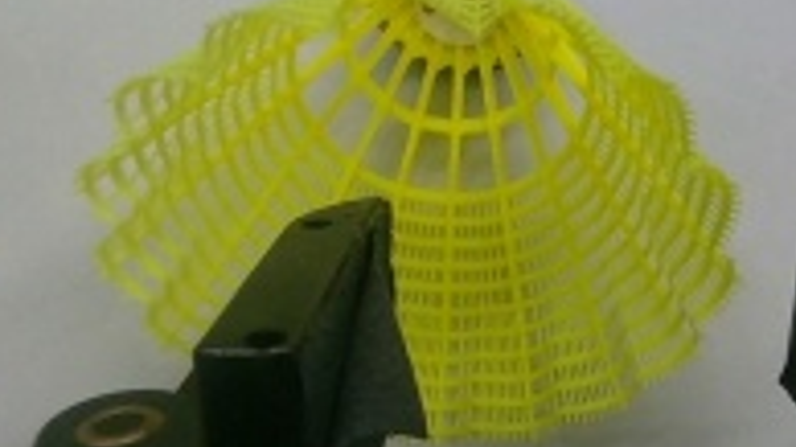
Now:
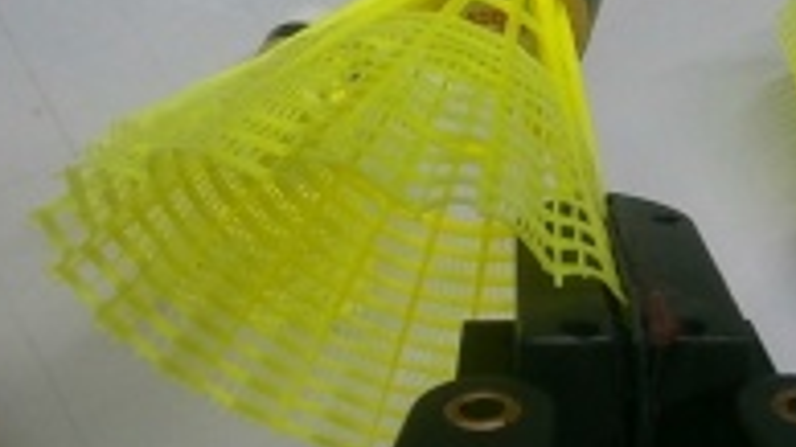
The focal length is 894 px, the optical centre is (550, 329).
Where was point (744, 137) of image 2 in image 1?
out of view
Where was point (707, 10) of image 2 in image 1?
out of view
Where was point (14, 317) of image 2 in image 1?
out of view
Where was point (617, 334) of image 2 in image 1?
on the gripper
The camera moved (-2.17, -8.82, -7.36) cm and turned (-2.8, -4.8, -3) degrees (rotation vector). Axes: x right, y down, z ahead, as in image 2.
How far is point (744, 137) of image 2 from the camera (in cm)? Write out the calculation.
Same point in image 1: out of view, so can't triangulate
Depth ≈ 25.2 cm
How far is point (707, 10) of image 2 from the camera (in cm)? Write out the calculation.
Same point in image 1: out of view, so can't triangulate
Depth ≈ 26.7 cm
